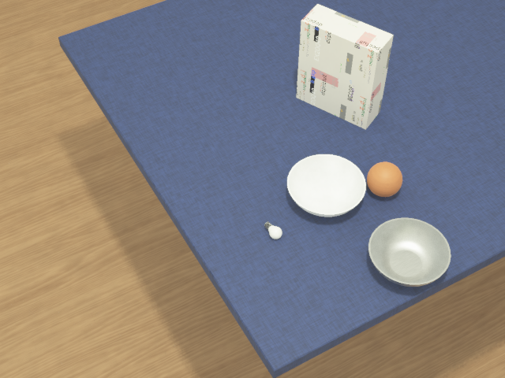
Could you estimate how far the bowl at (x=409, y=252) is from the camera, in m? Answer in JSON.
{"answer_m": 1.49}
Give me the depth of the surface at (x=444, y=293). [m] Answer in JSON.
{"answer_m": 2.16}
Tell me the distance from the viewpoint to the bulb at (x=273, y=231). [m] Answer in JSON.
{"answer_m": 1.49}
